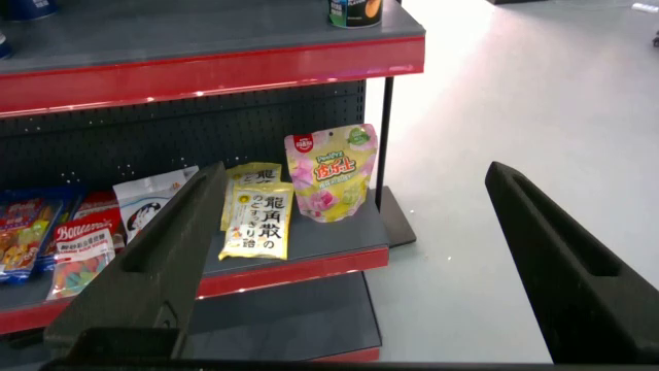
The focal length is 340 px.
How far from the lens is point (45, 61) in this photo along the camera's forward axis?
1.114 ft

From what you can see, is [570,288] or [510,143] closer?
[570,288]

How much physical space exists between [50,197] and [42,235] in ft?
0.348

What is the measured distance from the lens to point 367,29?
0.384 meters

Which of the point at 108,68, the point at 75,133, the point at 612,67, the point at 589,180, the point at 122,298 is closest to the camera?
the point at 122,298

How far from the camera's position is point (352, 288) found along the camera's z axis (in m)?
1.057

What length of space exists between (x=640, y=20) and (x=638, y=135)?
61.84 inches

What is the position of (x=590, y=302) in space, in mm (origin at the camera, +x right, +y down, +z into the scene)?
(57, 25, 76)

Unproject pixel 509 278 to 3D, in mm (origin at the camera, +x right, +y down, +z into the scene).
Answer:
(642, 328, 1235)

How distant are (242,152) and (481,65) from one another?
1992mm

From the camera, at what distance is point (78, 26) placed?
423 millimetres

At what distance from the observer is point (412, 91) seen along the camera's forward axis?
2.040 m

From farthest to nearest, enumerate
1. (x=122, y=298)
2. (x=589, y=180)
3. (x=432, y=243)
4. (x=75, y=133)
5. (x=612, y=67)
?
(x=612, y=67)
(x=589, y=180)
(x=432, y=243)
(x=75, y=133)
(x=122, y=298)

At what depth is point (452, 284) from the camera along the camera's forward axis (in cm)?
121.7

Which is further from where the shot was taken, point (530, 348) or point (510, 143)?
point (510, 143)

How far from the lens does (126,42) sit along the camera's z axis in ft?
1.228

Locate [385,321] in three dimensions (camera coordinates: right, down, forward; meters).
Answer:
(0.179, 0.439, 1.126)

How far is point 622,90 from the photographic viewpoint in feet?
6.857

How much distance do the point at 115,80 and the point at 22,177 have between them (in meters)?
0.638

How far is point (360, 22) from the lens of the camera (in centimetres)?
38.4

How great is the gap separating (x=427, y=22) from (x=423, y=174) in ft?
5.441

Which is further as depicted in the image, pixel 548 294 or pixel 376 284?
pixel 376 284

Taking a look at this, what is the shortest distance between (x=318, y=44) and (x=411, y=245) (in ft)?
3.562
